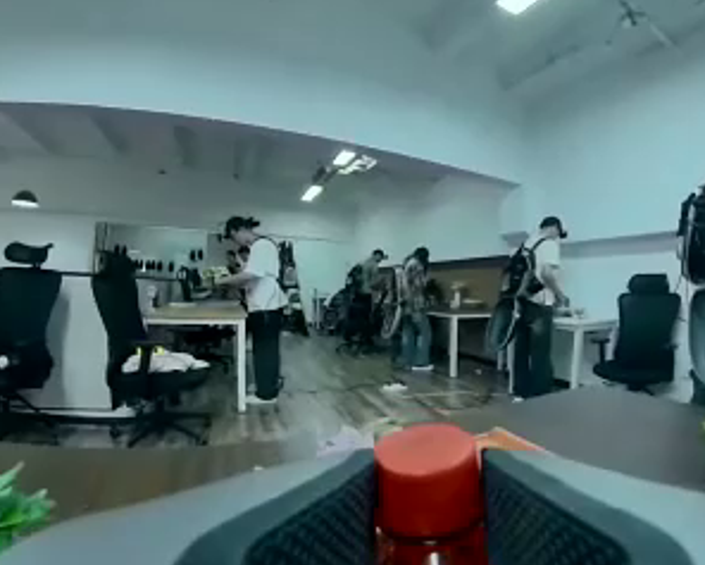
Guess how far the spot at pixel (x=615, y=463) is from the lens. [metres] Seen from the camera, the spot at pixel (x=615, y=463) lies at a depth of 0.377 metres.
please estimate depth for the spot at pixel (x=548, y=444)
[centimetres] The depth of the spot at pixel (x=548, y=444) is 47.1 centimetres.
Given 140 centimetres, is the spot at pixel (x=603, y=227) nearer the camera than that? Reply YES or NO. NO.
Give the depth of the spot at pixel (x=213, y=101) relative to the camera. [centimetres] Seen from the camera, the spot at pixel (x=213, y=101) lies at a depth of 247.3 centimetres.
